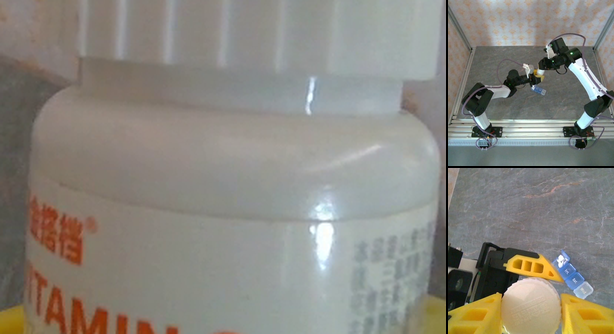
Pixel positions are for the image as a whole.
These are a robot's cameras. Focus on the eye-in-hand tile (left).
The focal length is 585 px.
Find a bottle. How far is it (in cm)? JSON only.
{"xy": [229, 232], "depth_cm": 5.3}
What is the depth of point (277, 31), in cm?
5.5
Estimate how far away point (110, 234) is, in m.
0.056
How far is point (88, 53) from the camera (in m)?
0.061
